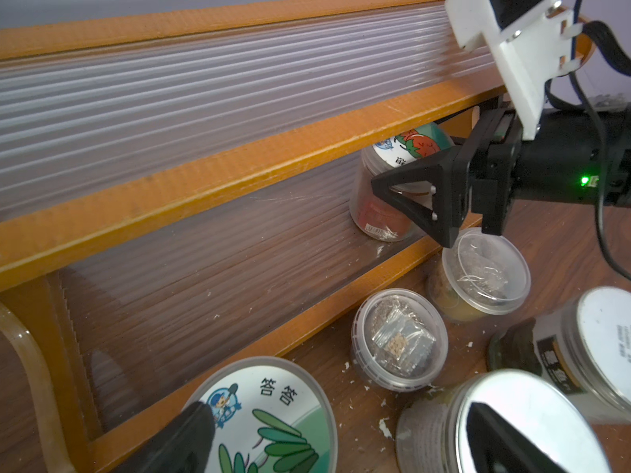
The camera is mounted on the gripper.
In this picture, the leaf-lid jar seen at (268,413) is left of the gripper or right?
Left.
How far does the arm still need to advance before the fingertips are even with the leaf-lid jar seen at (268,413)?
2.5cm.
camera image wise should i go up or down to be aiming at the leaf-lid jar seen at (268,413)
Down.
